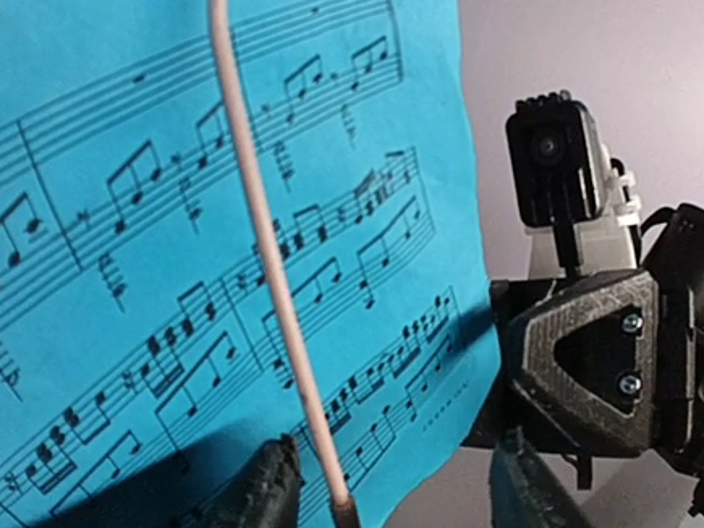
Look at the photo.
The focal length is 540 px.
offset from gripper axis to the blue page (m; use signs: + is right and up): -0.051, 0.031
